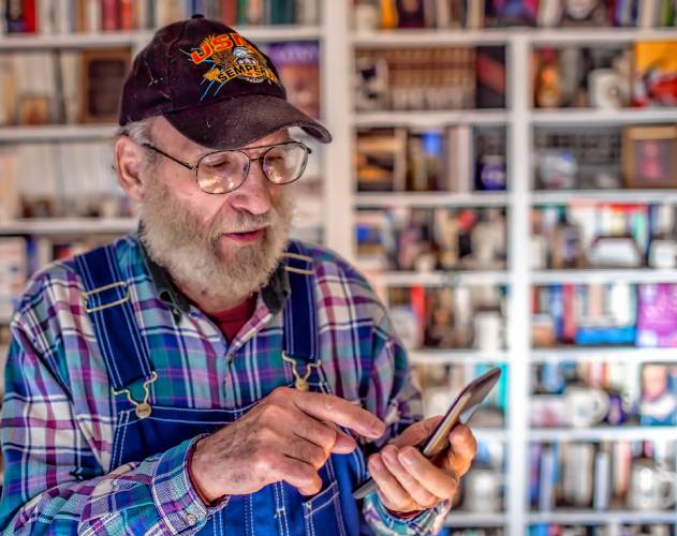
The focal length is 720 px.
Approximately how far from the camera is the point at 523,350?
3014 mm

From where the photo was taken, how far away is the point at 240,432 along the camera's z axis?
2.87ft

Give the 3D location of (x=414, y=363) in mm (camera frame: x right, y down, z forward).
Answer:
(325, 410, 3092)

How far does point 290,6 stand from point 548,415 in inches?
80.1

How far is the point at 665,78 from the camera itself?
2.99 meters

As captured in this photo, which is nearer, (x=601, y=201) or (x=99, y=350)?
(x=99, y=350)

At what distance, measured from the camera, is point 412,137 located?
3.13 m

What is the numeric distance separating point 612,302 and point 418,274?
2.77 ft

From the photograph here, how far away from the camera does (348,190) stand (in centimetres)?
294

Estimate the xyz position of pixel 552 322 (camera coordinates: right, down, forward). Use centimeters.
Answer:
(92, 23, 313)

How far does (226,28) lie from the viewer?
1134 mm

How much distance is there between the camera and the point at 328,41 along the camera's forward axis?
9.48 ft

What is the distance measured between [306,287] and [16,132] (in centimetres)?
224

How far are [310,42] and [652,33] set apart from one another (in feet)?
4.58

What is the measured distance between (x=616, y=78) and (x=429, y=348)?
1.37 meters

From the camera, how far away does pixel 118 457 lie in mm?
1028

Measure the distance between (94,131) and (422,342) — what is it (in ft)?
5.36

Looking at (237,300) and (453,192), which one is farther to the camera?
(453,192)

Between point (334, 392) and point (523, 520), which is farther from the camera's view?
point (523, 520)

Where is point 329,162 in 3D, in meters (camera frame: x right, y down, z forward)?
(-0.03, -0.43, 2.92)

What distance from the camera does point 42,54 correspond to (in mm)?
3002
